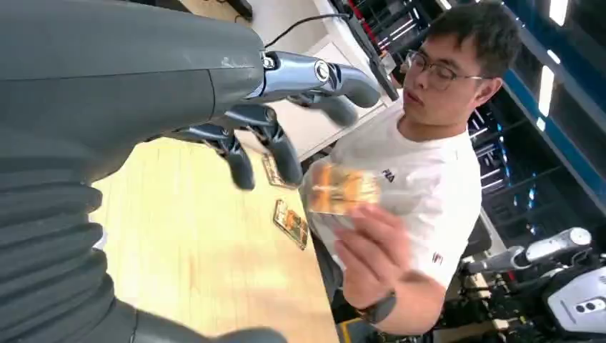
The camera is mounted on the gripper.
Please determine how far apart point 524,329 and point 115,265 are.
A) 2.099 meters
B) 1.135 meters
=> A
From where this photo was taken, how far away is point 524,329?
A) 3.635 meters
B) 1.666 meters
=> B
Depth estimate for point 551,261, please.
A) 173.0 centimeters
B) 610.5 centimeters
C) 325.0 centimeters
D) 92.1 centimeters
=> A
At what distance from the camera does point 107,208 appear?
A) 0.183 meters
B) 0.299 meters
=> B
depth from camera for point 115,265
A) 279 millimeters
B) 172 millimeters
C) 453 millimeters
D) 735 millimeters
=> A
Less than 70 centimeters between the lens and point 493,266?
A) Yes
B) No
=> B
